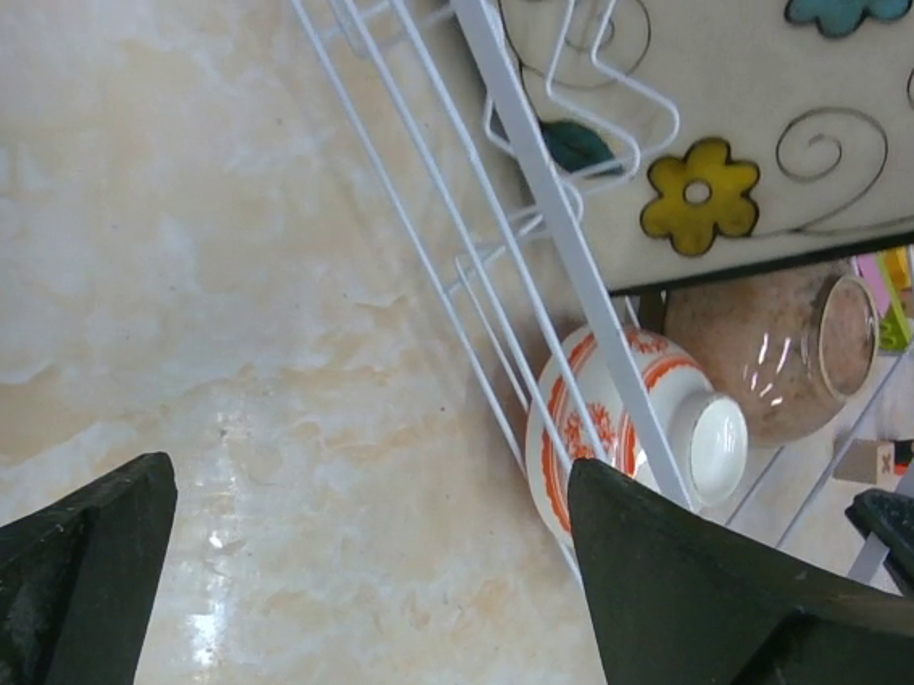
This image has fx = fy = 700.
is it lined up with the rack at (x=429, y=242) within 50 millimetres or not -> no
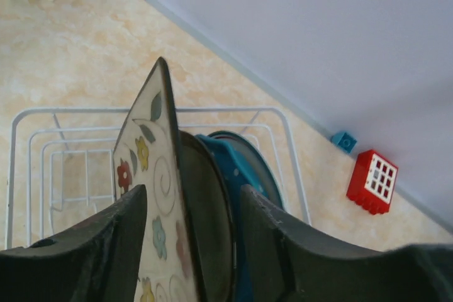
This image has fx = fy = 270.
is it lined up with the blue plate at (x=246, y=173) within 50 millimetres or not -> no
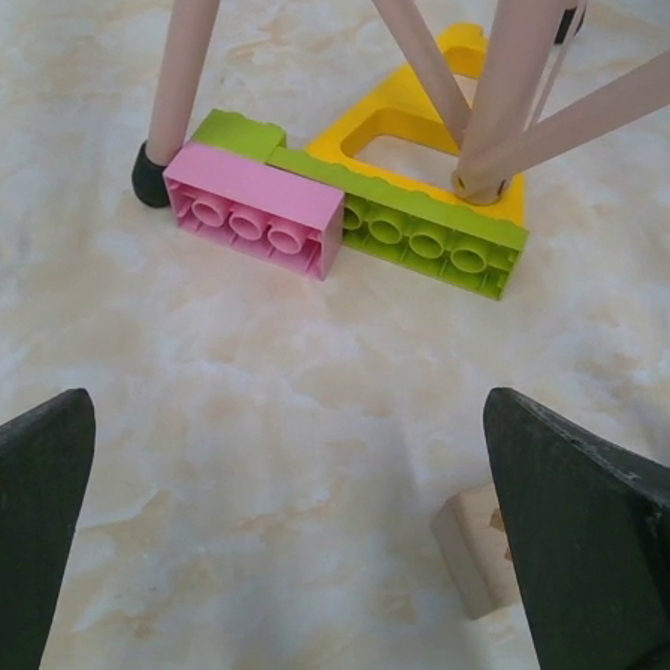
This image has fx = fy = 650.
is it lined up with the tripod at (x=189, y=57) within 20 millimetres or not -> no
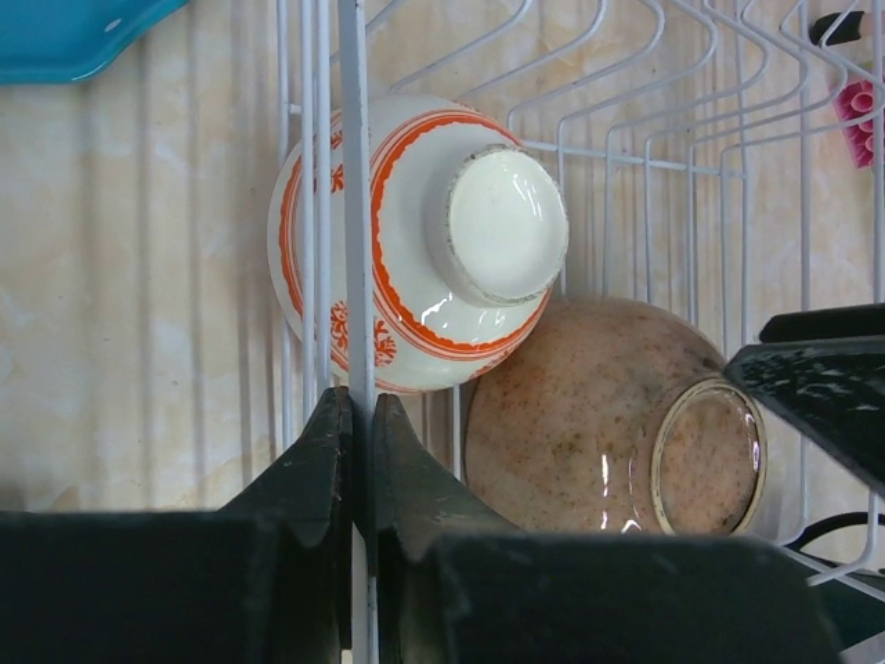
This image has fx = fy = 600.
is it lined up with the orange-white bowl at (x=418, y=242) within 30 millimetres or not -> yes
